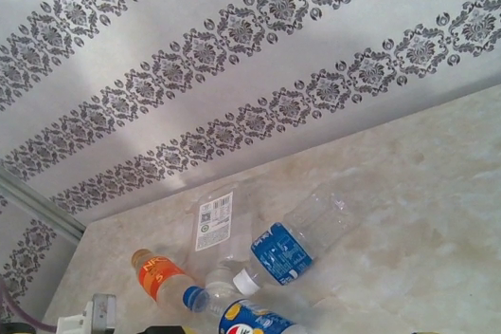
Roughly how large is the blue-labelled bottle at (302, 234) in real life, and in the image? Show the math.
Real size ≈ 22.7 cm
Edges: (239, 290), (373, 173)
Size in pixels = √((373 - 239)² + (290 - 173)²) = 178 px
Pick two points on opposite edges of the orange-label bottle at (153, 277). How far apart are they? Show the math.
Real size ≈ 5.2 cm
Edges: (143, 287), (170, 262)
Size in pixels = √((170 - 143)² + (287 - 262)²) = 37 px
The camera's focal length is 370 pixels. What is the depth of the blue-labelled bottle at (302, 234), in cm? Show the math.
Distance from the camera = focal length · real size / size in pixels = 370 · 22.7 / 178 = 47.2 cm
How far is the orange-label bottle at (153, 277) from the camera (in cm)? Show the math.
Distance from the camera = focal length · real size / size in pixels = 370 · 5.2 / 37 = 52.0 cm
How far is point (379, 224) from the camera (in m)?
0.426
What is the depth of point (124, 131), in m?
0.654
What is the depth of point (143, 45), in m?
0.514
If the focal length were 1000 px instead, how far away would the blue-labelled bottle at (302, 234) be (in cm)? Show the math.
Distance from the camera = focal length · real size / size in pixels = 1000 · 22.7 / 178 = 127.5 cm
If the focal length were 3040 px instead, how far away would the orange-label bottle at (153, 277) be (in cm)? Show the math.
Distance from the camera = focal length · real size / size in pixels = 3040 · 5.2 / 37 = 427.2 cm
